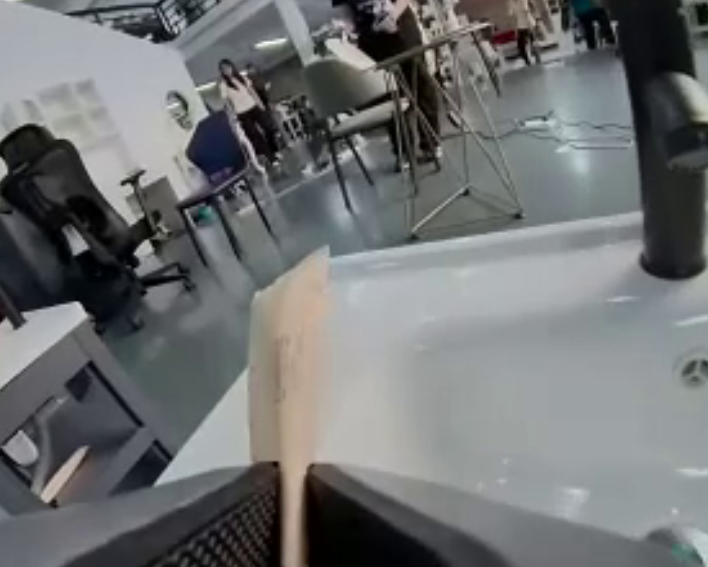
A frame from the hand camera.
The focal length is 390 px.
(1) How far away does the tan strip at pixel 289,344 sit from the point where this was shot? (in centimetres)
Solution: About 12.3 centimeters
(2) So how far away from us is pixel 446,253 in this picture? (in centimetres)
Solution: About 32.5 centimeters
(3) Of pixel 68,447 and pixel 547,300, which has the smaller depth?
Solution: Pixel 547,300
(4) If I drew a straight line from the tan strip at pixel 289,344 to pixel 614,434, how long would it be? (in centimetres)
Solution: About 21.7 centimeters
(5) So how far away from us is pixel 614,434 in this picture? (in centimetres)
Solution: About 21.5 centimeters
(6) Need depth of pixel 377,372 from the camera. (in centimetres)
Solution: About 26.0 centimeters
